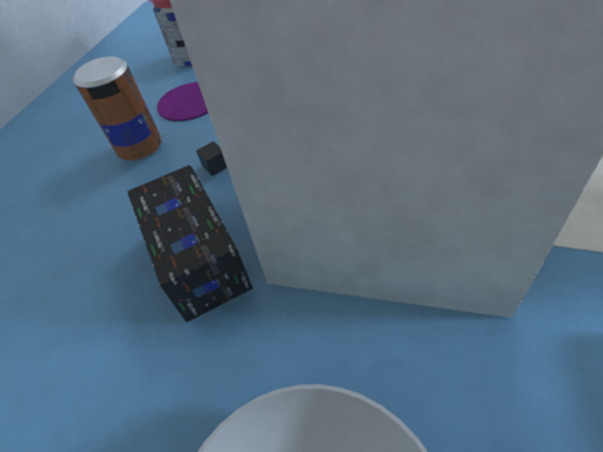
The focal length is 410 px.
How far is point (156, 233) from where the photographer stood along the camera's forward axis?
38.9 centimetres

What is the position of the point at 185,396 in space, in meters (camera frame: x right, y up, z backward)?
(-0.100, -0.146, -0.355)

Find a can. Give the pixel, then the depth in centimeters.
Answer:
(118, 107), 51.0 centimeters

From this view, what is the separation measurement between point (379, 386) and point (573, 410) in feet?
0.472

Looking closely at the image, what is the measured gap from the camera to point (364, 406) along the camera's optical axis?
0.294 metres

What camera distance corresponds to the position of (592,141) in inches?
8.59

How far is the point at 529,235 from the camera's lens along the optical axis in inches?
11.09

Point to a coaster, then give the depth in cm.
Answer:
(183, 104), 64.8 cm

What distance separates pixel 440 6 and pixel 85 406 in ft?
1.305

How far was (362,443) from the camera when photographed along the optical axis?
11.83 inches

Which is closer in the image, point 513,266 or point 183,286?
point 513,266

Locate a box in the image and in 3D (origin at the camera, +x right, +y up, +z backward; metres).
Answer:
[188,243], at (-0.102, -0.016, -0.376)

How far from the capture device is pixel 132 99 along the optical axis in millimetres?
518

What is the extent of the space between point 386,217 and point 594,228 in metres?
0.255

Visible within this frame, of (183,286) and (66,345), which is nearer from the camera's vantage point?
(183,286)

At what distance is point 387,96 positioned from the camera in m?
0.226

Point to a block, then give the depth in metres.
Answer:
[212,158], 0.519 metres

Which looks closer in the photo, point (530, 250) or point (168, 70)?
point (530, 250)

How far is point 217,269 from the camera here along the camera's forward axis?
0.371 meters

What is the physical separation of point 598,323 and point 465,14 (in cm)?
30.2

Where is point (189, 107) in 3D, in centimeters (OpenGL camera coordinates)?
(-17.2, 18.2, -63.9)
